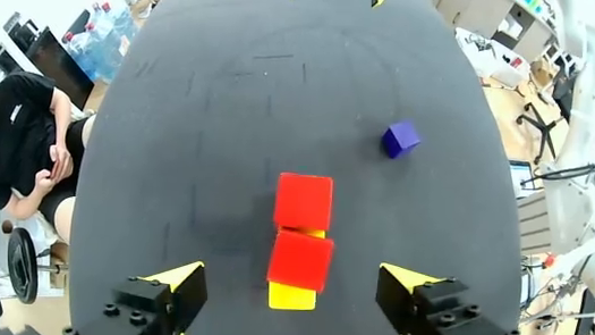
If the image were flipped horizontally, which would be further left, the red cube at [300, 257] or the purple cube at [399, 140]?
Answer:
The purple cube.
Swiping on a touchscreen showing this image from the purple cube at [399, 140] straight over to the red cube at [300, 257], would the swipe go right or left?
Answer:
Left.
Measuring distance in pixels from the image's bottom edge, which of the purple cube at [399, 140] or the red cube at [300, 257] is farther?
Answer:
The purple cube.
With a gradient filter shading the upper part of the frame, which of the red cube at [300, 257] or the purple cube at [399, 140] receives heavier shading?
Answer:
The purple cube.
